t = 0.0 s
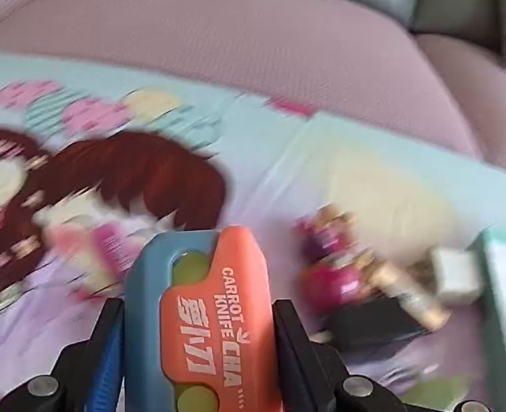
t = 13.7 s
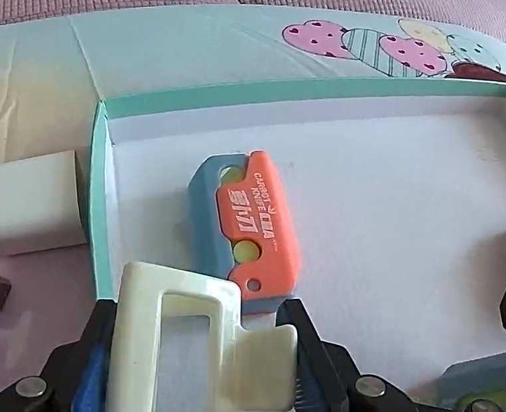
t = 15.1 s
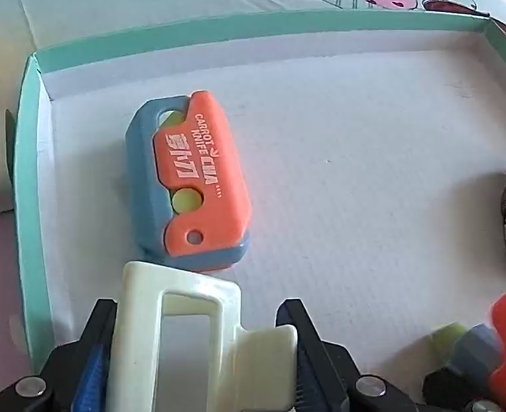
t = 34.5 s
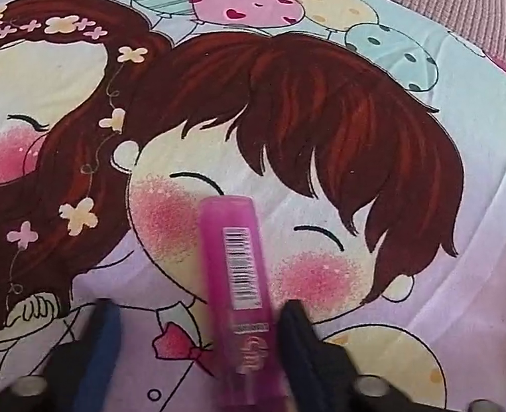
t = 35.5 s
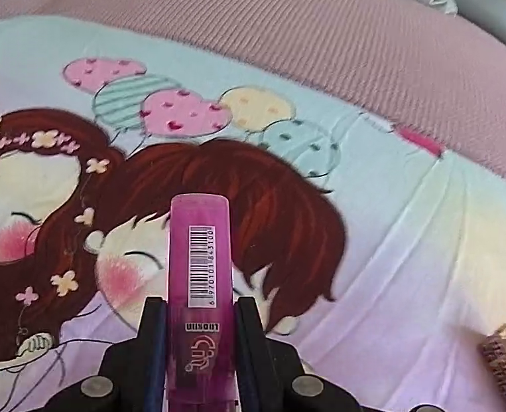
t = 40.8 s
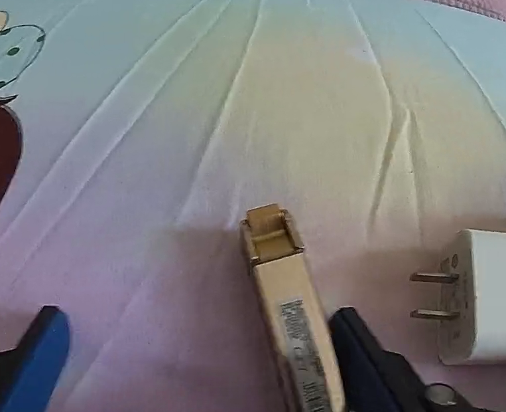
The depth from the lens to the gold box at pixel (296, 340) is 9.8cm.
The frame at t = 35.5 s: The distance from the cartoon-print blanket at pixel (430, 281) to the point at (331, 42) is 30.6cm.
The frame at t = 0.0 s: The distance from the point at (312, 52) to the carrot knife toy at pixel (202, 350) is 52.9cm.
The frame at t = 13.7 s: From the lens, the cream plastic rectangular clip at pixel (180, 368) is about 14.7cm away.
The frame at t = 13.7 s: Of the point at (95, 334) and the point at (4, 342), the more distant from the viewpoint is the point at (4, 342).
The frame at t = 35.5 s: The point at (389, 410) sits 17.9cm from the camera.
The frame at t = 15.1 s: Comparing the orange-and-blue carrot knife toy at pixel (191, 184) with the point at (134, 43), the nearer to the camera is the orange-and-blue carrot knife toy at pixel (191, 184).
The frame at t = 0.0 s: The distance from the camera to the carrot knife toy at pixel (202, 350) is 9.5cm.
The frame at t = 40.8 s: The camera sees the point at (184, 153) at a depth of 15.0cm.
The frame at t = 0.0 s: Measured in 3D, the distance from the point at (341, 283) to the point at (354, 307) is 1.7cm.
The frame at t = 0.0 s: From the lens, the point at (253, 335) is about 9.9cm away.
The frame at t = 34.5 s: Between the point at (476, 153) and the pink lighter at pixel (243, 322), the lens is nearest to the pink lighter at pixel (243, 322).
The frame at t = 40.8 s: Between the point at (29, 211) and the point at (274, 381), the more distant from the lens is the point at (29, 211).
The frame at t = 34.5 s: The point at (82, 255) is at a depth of 12.1cm.
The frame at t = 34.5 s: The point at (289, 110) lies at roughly 16.5cm from the camera.
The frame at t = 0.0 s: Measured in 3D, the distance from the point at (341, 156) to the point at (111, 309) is 31.2cm.
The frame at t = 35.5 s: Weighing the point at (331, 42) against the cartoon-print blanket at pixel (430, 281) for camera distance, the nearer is the cartoon-print blanket at pixel (430, 281).
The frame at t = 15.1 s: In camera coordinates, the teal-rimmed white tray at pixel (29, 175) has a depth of 13.3cm.
